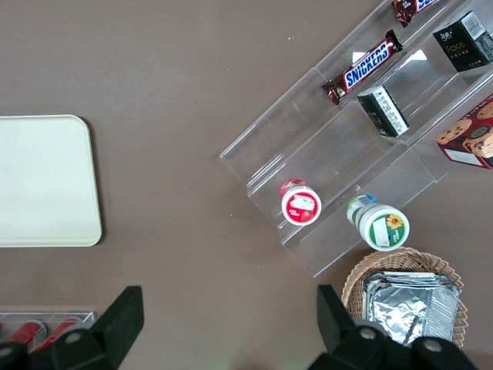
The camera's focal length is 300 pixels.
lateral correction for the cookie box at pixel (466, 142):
right
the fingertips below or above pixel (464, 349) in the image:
above
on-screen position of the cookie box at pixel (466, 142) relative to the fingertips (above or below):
above
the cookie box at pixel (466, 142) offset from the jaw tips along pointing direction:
8.2 in
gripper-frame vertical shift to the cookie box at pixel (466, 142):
up 3.1 in
